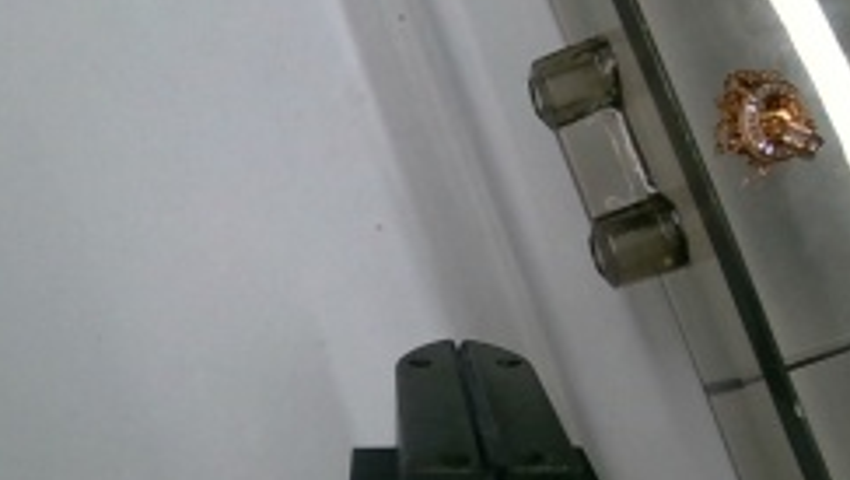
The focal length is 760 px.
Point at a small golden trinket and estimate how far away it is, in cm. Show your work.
Position in the image: (767, 131)
Edges: (771, 71), (771, 162)
Apparent size = 162 - 71 = 91 px
True size ≈ 1.4 cm
Depth = focal length · true size / apparent size = 760 · 1.4 / 91 = 11.7 cm
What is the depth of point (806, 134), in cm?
11.4
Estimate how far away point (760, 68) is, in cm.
15.7
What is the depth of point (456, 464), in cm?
7.8
